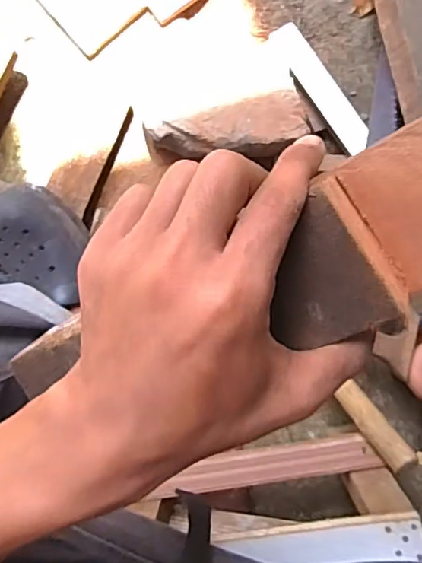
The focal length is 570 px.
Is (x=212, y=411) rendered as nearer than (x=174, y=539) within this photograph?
Yes

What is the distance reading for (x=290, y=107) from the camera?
702mm

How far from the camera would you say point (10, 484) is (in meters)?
0.239

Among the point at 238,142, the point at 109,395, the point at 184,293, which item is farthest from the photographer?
the point at 238,142

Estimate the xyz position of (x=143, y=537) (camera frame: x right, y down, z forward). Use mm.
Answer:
(-52, 188, 448)

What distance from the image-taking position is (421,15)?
0.699m

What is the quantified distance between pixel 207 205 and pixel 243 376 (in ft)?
0.205

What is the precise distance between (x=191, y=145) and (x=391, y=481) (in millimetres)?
438

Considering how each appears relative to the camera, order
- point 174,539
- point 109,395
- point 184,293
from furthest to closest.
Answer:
point 174,539
point 109,395
point 184,293

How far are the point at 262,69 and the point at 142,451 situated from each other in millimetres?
623

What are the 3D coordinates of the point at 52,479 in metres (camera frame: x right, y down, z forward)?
(-0.064, 0.078, 0.233)

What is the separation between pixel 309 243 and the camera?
22.7cm

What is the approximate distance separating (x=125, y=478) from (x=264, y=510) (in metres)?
0.604

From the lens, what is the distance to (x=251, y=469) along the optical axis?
679mm

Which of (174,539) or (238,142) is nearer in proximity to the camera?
(174,539)

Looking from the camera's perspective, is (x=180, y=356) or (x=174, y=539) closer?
(x=180, y=356)

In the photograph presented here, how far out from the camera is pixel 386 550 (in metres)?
0.559

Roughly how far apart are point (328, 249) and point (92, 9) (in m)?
0.690

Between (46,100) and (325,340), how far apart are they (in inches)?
26.22

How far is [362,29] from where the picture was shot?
75.6cm

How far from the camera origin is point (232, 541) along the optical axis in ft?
1.847

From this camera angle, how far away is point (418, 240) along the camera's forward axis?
9.03 inches

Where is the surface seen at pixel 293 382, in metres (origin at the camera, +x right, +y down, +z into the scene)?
(0.031, 0.038, 0.230)
